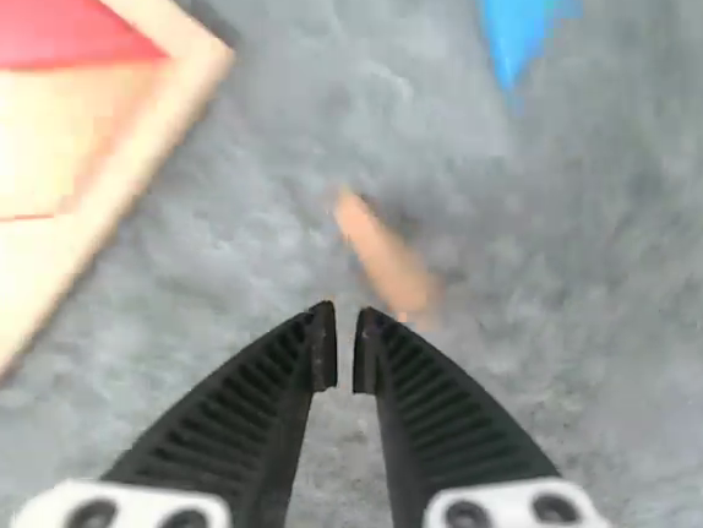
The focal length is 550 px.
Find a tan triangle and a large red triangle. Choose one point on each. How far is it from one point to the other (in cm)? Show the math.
Tan triangle: at (47, 123), depth ≈ 13.2 cm
Large red triangle: at (37, 20), depth ≈ 12.4 cm
Gap across the image ≈ 2.2 cm
Depth gap = 13.2 - 12.4 = 0.8 cm
Total distance = √(gap across the image² + depth gap²) = √(2.2² + 0.8²) = 2.3 cm
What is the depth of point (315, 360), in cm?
11.7
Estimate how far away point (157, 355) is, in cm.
16.1
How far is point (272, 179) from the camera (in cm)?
15.2
